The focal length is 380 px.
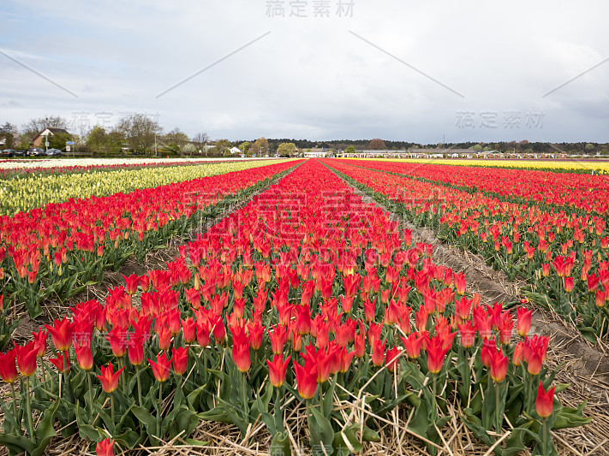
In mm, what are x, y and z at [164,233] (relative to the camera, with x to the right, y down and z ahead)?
(-2410, 103, 6525)

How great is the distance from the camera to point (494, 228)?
547cm

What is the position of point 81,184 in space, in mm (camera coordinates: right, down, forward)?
(-7405, -1452, 12683)

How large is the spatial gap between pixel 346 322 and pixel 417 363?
460mm

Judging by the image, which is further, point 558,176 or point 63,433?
point 558,176

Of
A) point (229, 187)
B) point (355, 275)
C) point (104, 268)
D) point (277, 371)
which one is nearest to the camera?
point (277, 371)

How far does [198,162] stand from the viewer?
133 feet

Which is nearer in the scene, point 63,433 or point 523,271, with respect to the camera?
point 63,433

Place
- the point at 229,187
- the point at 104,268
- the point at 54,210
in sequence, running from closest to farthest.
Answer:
the point at 104,268, the point at 54,210, the point at 229,187

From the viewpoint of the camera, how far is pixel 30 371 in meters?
1.77

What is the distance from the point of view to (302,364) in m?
2.15

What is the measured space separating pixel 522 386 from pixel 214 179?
1308 cm

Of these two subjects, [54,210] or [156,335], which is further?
[54,210]

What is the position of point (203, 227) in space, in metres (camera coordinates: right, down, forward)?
(-2.28, -0.02, 8.56)

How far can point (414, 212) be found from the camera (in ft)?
30.1

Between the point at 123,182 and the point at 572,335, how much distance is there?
13.8m

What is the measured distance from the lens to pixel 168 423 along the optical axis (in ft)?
5.97

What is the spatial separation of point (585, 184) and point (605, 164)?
26.1 meters

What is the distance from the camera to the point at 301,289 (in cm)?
326

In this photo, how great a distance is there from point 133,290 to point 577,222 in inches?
258

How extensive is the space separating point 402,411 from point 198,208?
7228mm

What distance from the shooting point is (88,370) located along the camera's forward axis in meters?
1.85

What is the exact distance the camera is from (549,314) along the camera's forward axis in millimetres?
3933
